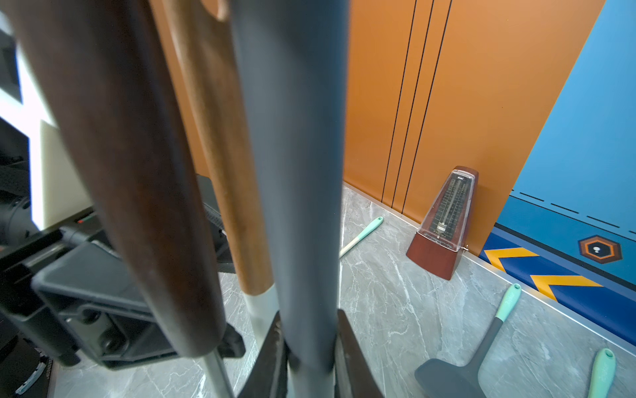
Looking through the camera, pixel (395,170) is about 63.7 cm away.
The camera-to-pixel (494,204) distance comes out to 47.4 cm.
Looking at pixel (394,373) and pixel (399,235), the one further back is pixel (399,235).
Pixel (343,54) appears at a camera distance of 4.5 cm.
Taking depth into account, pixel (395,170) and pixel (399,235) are 17.8 cm apart.
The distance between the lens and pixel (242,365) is 33.8 cm.
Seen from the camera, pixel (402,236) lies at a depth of 56.0 cm.
